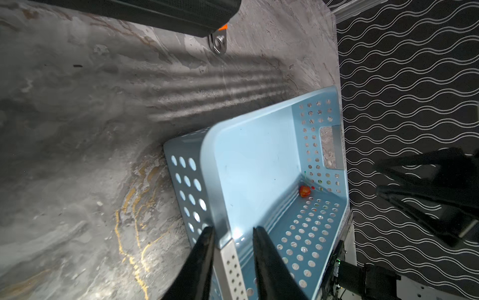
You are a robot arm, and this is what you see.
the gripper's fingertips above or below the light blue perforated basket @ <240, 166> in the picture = Below.
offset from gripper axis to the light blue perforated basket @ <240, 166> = Right 0.5 centimeters / down 3.7 centimeters.
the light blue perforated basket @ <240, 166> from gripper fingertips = 13.0 centimeters.
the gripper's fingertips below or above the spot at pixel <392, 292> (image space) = Above.
